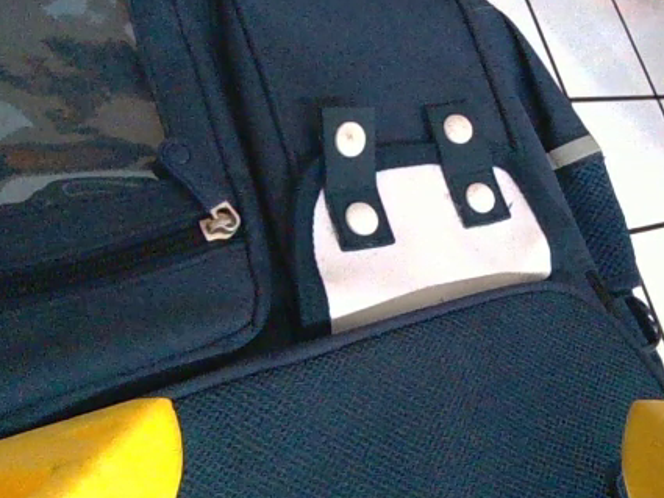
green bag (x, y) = no green bag visible
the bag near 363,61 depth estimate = 26 centimeters
